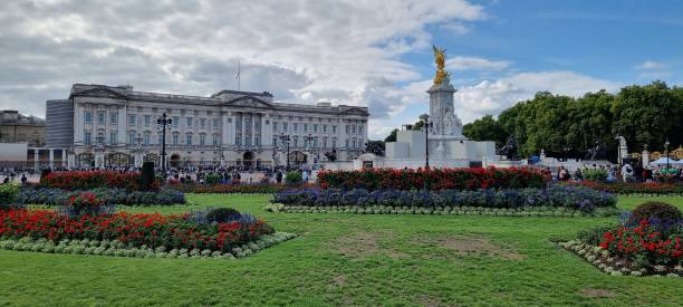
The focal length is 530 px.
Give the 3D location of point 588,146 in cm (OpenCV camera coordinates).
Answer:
(2992, -81, 6425)

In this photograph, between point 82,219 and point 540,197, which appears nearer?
point 82,219

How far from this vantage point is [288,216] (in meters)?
16.1

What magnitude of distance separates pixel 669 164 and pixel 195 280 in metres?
40.5

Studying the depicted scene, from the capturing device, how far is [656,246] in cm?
876

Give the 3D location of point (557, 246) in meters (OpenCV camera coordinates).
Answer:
(4.35, 1.86, 10.69)

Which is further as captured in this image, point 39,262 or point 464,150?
point 464,150

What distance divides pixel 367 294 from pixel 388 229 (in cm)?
580

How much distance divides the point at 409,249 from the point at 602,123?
5804 centimetres

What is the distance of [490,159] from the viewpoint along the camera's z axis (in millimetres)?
44531

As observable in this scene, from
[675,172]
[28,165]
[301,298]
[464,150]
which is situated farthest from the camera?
[28,165]

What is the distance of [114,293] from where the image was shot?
7.21 m

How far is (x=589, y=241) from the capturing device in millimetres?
10227

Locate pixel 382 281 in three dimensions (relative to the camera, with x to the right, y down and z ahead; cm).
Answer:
(60, 189, 783)

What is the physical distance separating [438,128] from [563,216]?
31085 millimetres

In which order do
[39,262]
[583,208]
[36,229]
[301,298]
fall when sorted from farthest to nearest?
[583,208]
[36,229]
[39,262]
[301,298]

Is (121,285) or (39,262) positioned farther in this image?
(39,262)

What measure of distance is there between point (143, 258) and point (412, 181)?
1098cm

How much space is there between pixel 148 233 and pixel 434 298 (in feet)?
20.4

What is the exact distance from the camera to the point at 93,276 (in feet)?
26.6

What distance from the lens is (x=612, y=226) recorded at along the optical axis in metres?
11.1

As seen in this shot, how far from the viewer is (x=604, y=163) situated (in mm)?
52000

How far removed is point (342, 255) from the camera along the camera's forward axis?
9.76 m
